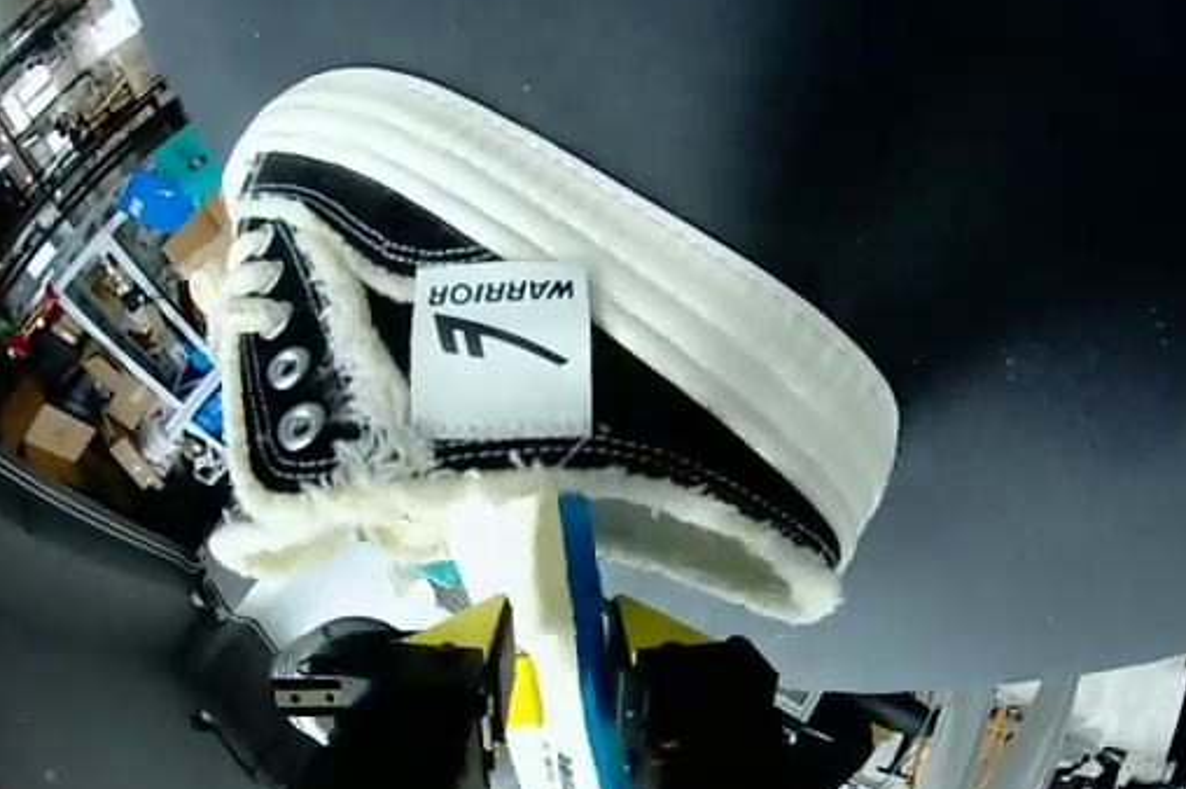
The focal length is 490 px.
Not the length, the width: how wide is the white square label located at (503, 332)? Tell me briefly.
Answer: To fit around the white square label located at (503, 332), the fingers should spread 3.5 cm.
Looking at this photo, what's the depth of the white square label located at (503, 332)? Tell me briefly.
Answer: Looking through the camera, the white square label located at (503, 332) is about 9.2 cm away.
Where along the depth axis is the shoe located at (731, 454), counting from the camera? Tell me briefly.
Answer: The shoe located at (731, 454) appears at a camera distance of 8.8 cm.
